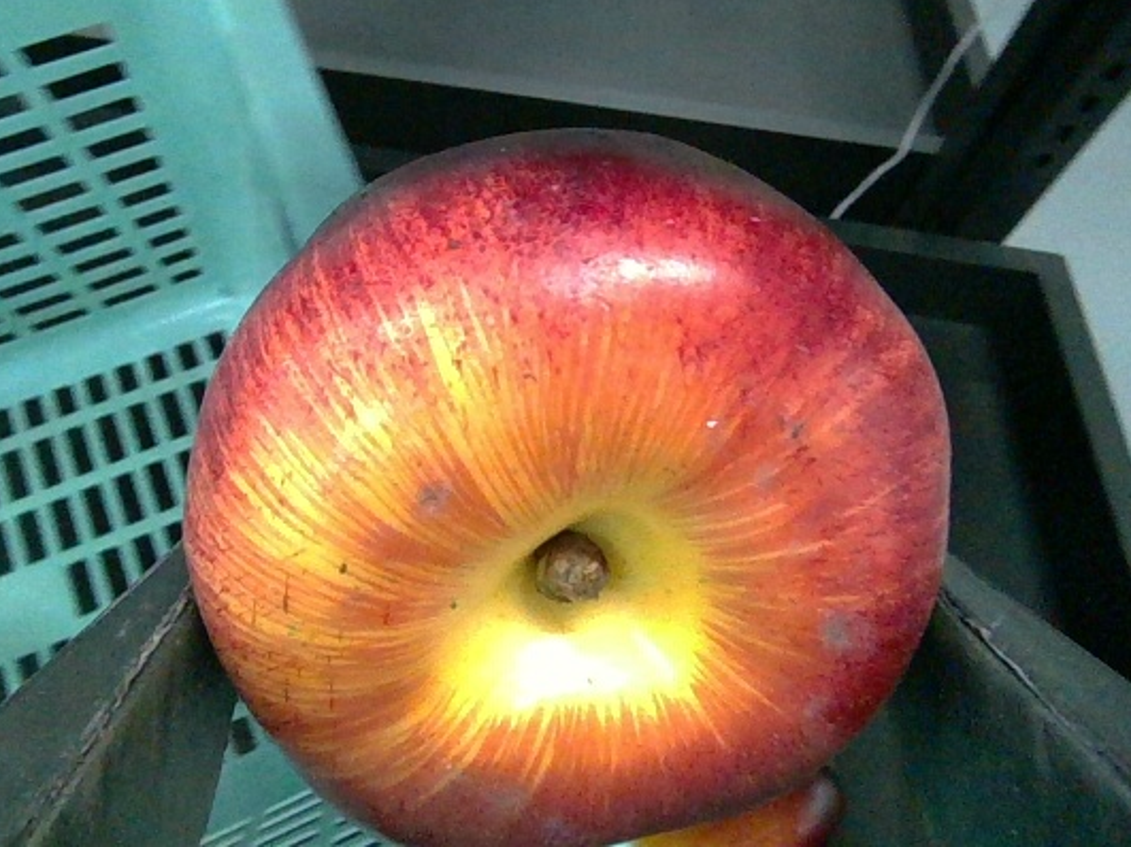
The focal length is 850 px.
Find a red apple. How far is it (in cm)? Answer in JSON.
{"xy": [571, 488], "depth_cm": 6.7}
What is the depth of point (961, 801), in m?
0.07
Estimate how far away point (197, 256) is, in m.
0.37
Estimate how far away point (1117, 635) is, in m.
0.51
